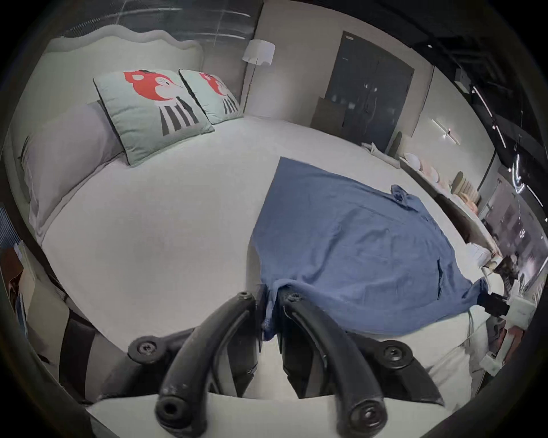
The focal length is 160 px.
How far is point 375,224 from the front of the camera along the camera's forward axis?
318 mm

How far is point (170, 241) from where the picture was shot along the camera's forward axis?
204 mm

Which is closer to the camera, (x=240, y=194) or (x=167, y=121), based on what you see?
(x=240, y=194)

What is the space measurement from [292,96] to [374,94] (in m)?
1.469

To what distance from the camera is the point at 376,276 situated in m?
0.218

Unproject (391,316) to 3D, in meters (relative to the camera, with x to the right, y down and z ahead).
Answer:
(0.171, 0.144, 0.169)

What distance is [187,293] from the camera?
0.161 meters

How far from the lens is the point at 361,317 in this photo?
0.549 ft

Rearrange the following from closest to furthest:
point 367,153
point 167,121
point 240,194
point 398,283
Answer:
point 398,283 → point 240,194 → point 167,121 → point 367,153

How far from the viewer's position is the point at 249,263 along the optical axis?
0.204 metres

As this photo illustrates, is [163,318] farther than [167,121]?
No

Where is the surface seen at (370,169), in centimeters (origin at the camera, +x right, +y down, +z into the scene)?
(47.5, -24.1, 68.6)

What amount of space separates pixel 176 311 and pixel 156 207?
18.8 cm

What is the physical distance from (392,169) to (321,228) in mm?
1052

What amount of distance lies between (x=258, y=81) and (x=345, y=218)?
2.888m

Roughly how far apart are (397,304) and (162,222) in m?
0.397

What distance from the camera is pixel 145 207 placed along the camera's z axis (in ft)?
0.769

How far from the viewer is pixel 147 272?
0.161 metres

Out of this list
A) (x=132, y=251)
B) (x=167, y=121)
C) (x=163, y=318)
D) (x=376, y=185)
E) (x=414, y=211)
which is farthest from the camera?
(x=376, y=185)

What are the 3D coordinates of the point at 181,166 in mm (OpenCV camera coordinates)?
(-233, -130, 349)

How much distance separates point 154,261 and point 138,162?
1.085 feet

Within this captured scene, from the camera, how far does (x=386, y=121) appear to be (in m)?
2.143
